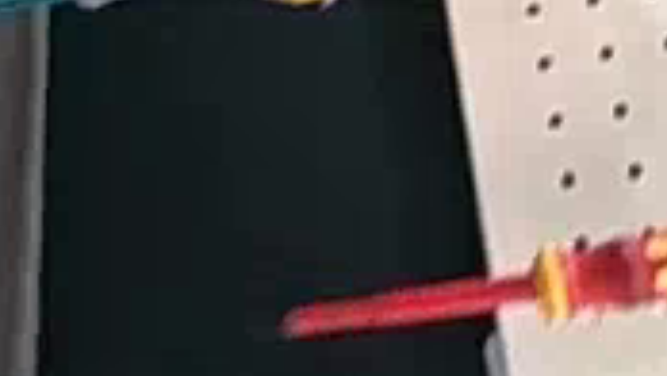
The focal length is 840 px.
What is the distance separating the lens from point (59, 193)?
518 mm

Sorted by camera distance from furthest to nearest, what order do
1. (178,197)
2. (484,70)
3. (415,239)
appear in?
(178,197), (415,239), (484,70)

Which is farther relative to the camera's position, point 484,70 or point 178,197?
point 178,197

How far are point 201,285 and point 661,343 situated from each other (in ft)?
0.805

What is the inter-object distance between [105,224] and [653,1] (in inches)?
12.94

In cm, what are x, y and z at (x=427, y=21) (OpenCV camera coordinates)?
(5.4, -9.7, 47.8)

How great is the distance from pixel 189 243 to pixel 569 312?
26.6cm

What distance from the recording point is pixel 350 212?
46.4 centimetres

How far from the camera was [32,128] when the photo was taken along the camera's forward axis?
1.722ft

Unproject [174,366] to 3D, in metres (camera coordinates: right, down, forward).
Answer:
(-0.089, 0.098, 0.471)

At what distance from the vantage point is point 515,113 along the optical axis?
0.388 metres

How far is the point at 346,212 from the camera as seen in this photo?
0.464 m

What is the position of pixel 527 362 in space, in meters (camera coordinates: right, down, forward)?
(0.081, 0.073, 0.360)

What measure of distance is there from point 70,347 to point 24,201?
0.306 feet

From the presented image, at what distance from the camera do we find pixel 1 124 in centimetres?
49.3

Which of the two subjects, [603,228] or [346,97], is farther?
[346,97]

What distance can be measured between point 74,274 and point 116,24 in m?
0.163

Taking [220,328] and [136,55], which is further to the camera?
[136,55]

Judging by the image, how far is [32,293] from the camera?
50.2cm

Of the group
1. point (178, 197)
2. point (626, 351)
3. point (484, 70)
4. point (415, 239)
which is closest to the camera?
point (626, 351)

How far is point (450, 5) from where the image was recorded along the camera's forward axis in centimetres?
40.9

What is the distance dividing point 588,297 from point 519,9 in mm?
179

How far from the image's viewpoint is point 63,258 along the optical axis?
1.657 ft
